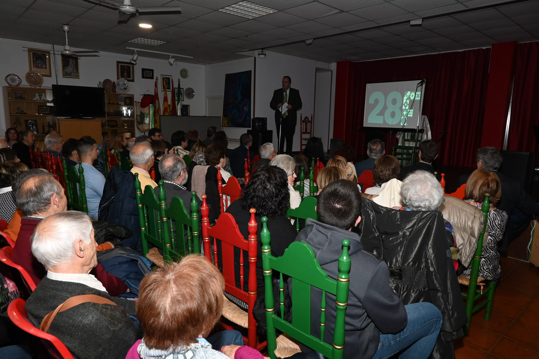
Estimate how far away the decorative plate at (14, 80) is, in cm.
687.6
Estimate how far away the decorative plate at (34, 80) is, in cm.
694.1
